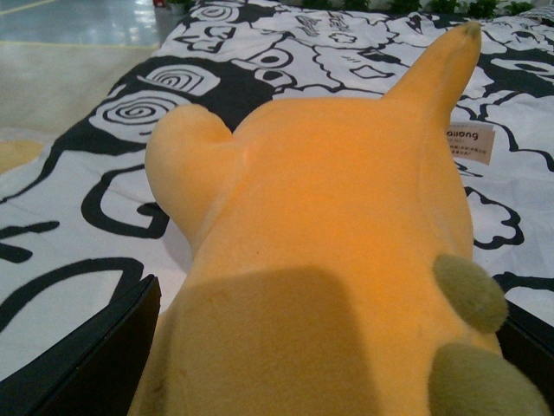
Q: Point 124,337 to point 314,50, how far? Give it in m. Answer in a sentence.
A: The straight-line distance between point 124,337 and point 314,50 is 0.698 m.
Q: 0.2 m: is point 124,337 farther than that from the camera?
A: No
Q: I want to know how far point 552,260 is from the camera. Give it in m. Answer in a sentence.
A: Point 552,260 appears at a camera distance of 0.245 m.
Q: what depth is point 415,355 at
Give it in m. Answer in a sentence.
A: The distance between the lens and point 415,355 is 0.067 m.
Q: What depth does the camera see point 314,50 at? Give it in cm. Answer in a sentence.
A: Looking through the camera, point 314,50 is about 67.6 cm away.
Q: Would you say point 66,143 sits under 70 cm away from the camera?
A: Yes
